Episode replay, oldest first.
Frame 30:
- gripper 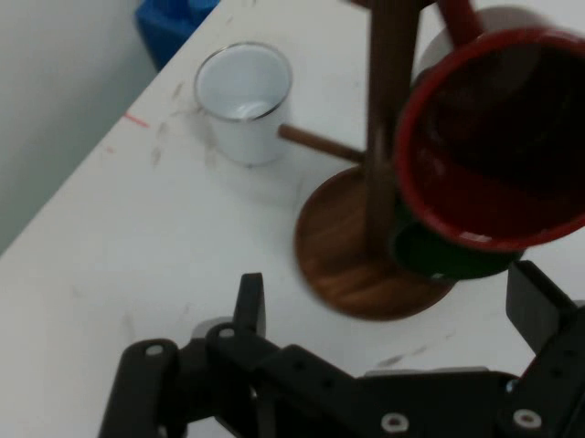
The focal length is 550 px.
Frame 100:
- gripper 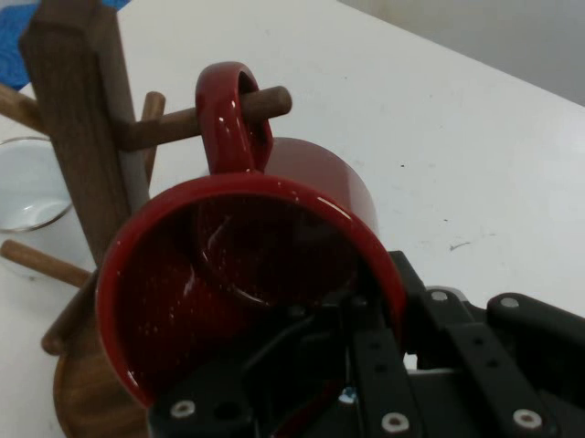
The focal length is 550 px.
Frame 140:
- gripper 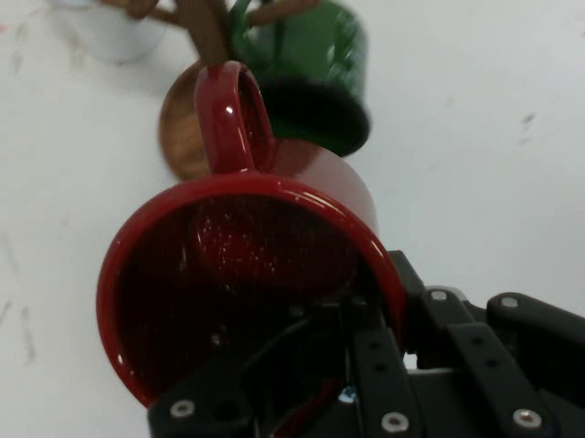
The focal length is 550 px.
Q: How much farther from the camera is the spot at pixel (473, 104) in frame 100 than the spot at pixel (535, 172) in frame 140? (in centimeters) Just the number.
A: 19.1
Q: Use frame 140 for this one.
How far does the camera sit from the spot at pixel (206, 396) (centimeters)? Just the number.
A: 11.4
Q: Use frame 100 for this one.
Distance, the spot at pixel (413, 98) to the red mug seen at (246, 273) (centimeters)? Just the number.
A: 43.7
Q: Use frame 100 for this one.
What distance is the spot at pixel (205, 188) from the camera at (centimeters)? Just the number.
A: 14.8
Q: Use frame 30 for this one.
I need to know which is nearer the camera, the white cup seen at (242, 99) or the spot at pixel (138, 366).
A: spot at pixel (138, 366)
